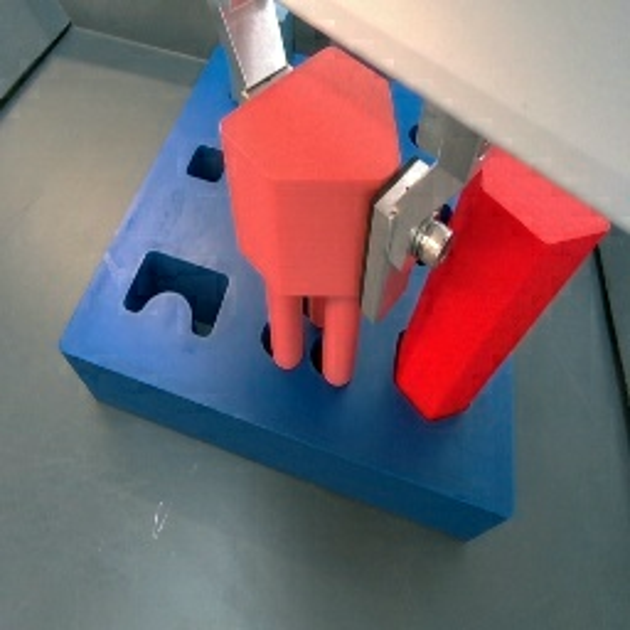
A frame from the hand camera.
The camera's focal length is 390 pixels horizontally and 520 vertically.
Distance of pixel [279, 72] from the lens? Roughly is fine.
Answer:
Roughly 14 centimeters.
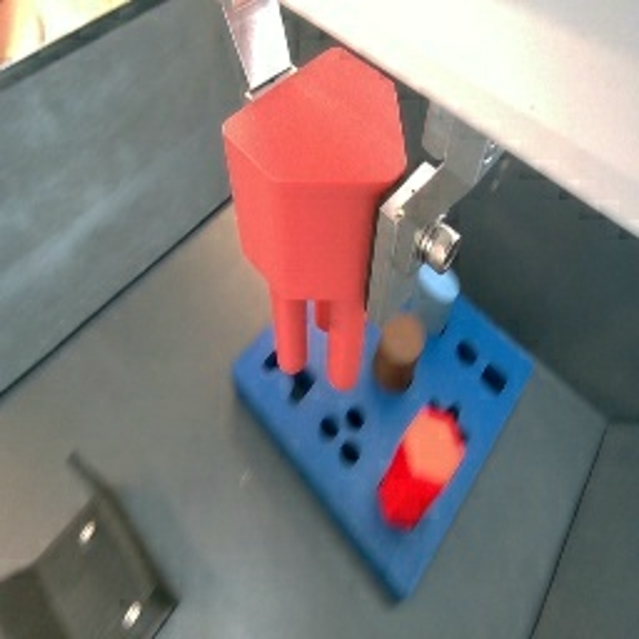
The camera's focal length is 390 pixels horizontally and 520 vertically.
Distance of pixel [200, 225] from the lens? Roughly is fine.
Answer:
Roughly 55 centimeters.
